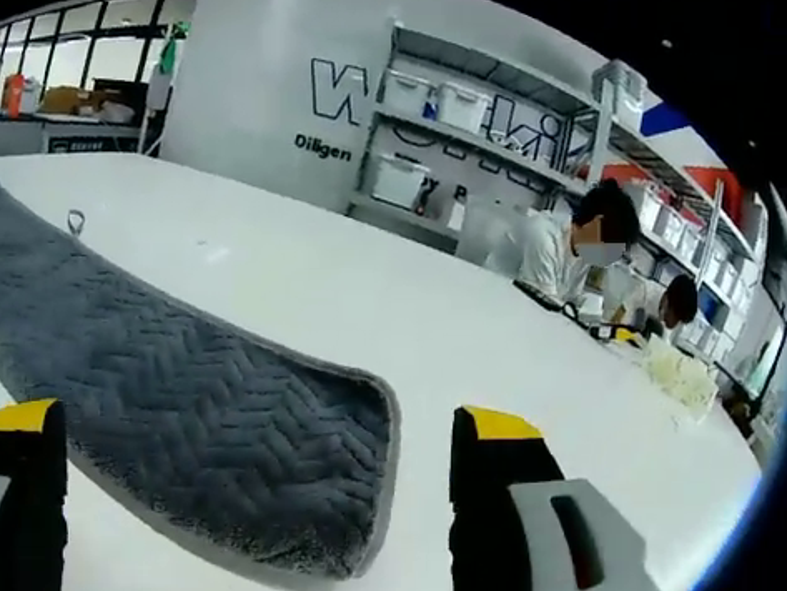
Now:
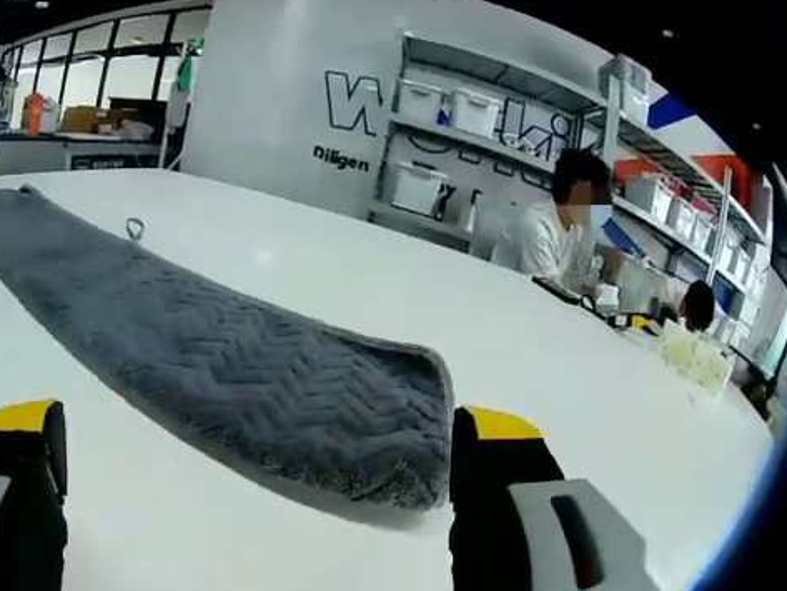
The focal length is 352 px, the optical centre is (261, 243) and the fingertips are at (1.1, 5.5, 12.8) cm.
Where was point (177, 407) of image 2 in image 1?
[73, 433]
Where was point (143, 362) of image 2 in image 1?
[45, 378]
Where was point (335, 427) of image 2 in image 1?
[246, 470]
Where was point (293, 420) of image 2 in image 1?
[198, 459]
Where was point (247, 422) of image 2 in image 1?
[143, 458]
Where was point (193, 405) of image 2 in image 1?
[90, 433]
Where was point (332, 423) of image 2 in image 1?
[243, 465]
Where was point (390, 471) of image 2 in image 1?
[294, 540]
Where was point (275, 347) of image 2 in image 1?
[199, 365]
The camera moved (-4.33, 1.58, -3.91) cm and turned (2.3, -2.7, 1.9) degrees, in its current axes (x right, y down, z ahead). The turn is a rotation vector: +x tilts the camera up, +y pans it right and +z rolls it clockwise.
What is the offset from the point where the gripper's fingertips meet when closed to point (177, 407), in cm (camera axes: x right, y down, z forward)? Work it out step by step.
Same point in image 1: (73, 433)
Lens distortion: too large to triangulate
Estimated depth ~ 20.2 cm
Right of the camera ~ -5.3 cm
Down from the camera ~ 10.4 cm
Offset = (right, down, depth) - fingertips = (-5.3, 10.4, 20.2) - (1.1, 5.5, 12.8) = (-6.4, 4.9, 7.4) cm
Between the fingers? no
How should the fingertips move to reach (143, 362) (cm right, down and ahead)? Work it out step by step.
Same point in image 1: (45, 378)
Lens distortion: too large to triangulate
Estimated depth ~ 23.1 cm
Right of the camera ~ -8.4 cm
Down from the camera ~ 8.5 cm
Offset = (right, down, depth) - fingertips = (-8.4, 8.5, 23.1) - (1.1, 5.5, 12.8) = (-9.5, 3.0, 10.3) cm
Between the fingers? no
